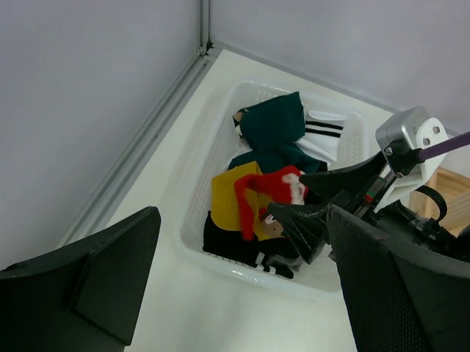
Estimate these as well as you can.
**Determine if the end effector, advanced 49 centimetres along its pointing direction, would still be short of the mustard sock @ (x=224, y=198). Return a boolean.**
false

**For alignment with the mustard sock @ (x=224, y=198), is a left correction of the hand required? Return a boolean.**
true

